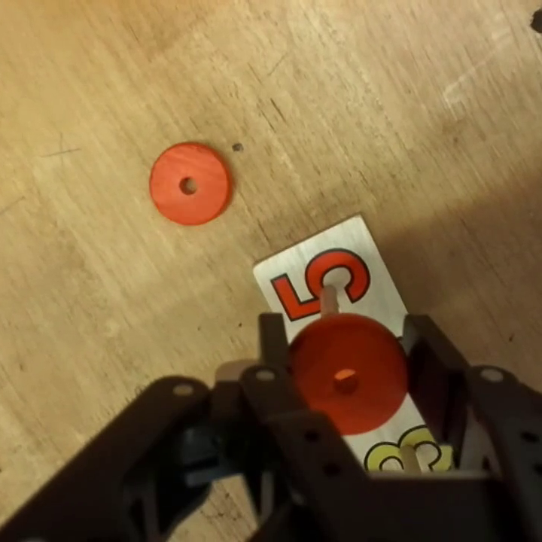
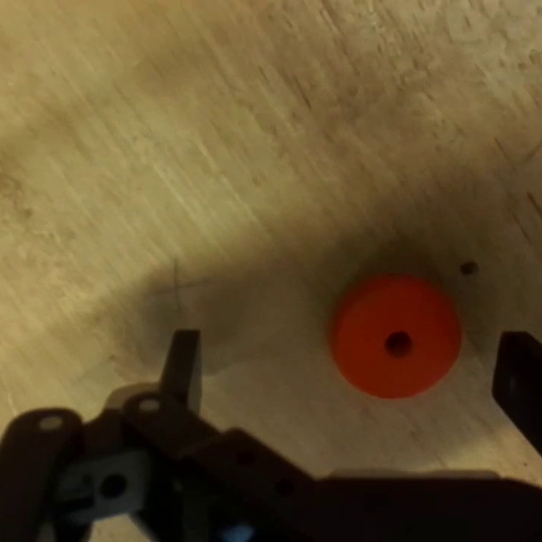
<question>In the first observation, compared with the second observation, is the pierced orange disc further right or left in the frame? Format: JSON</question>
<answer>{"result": "left"}</answer>
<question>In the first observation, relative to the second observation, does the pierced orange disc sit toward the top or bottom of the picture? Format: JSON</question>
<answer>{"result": "top"}</answer>
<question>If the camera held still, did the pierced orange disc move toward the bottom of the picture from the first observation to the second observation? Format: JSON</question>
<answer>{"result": "yes"}</answer>
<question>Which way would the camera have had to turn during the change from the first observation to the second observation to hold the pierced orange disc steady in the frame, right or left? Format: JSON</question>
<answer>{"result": "right"}</answer>
